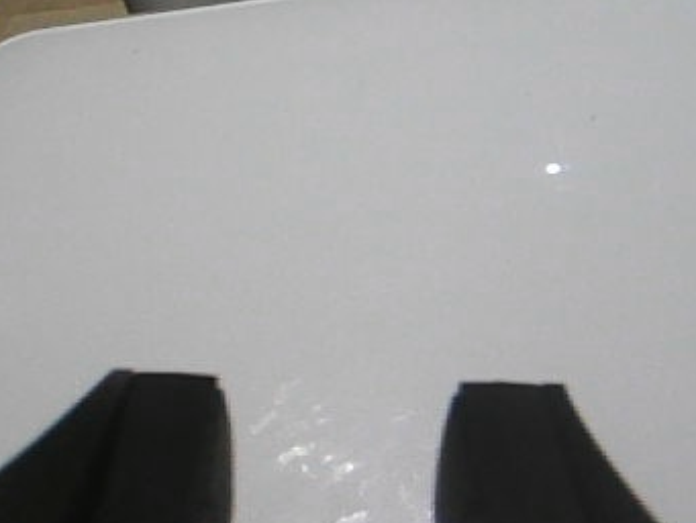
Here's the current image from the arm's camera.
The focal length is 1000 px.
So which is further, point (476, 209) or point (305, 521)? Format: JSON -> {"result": "point (476, 209)"}
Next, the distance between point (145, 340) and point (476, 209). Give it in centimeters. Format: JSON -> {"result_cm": 20.5}
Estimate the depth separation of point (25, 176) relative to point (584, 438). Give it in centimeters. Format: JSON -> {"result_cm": 59.1}
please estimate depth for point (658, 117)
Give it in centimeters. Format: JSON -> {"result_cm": 62.8}
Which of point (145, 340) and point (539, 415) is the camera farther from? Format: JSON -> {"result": "point (145, 340)"}
